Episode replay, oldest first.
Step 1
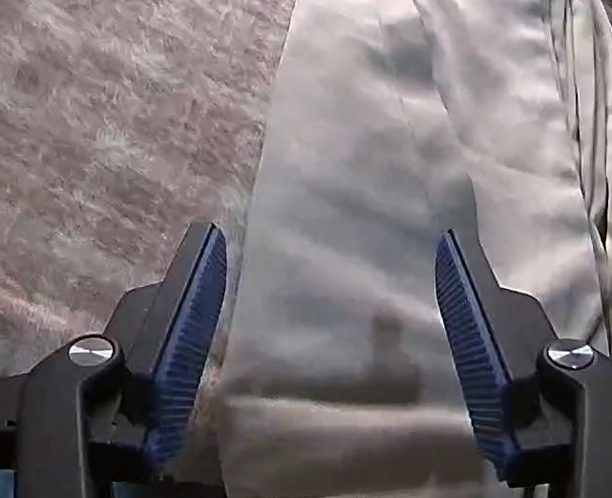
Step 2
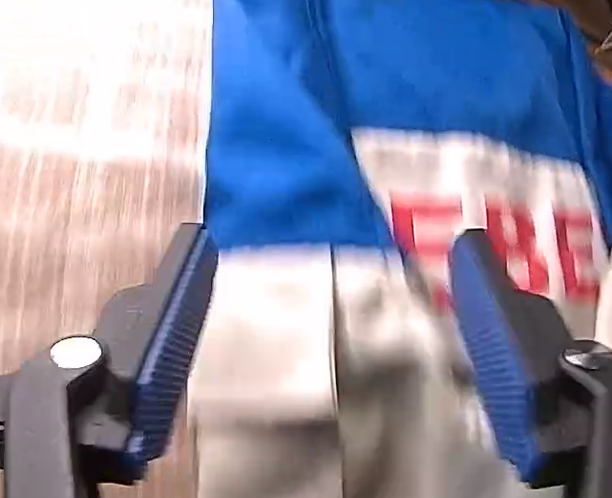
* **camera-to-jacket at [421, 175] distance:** 27.6cm
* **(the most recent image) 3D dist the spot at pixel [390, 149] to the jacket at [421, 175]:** 1.9cm
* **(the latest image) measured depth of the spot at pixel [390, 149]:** 27.5cm
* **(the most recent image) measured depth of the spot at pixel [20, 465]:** 7.0cm
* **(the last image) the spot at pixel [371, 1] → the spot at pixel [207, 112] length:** 12.2cm
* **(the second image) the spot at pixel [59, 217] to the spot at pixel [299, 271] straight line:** 9.1cm
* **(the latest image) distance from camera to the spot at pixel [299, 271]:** 19.5cm
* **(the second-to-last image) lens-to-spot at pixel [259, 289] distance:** 17.1cm
